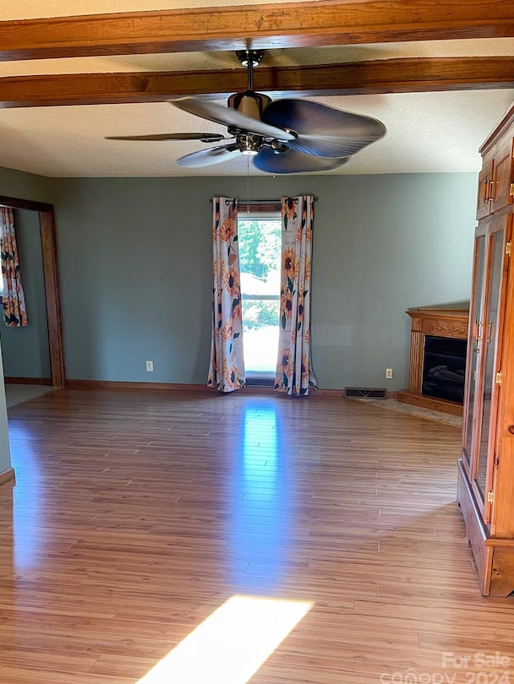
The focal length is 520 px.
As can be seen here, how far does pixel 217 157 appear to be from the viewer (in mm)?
2736

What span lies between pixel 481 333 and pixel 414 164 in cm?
276

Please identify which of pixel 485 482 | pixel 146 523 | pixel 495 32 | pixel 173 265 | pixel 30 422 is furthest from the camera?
pixel 173 265

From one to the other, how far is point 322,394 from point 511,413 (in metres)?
3.57

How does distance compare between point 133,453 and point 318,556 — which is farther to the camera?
point 133,453

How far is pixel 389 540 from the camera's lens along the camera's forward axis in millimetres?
2829

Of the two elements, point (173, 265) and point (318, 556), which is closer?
point (318, 556)

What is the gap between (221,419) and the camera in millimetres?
5025

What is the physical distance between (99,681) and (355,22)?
2671 mm

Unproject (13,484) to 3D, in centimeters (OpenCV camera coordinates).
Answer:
(-167, 98, 358)

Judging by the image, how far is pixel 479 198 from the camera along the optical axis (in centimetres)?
293

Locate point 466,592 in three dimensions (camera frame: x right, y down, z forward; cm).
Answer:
(97, 116, 240)

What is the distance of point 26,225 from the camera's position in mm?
6219

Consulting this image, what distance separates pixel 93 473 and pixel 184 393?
2332mm

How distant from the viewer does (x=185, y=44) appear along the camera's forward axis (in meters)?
2.14

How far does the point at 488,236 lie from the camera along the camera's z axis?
2.63 m

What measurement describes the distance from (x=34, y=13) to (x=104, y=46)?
0.29 meters

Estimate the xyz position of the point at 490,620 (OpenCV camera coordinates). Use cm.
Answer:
(100, 119, 222)

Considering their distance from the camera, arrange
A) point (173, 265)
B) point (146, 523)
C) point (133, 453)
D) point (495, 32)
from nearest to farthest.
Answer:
1. point (495, 32)
2. point (146, 523)
3. point (133, 453)
4. point (173, 265)

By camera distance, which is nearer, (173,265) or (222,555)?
(222,555)

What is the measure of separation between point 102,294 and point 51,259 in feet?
2.35

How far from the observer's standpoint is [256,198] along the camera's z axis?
5698mm

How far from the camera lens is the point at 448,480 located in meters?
3.60
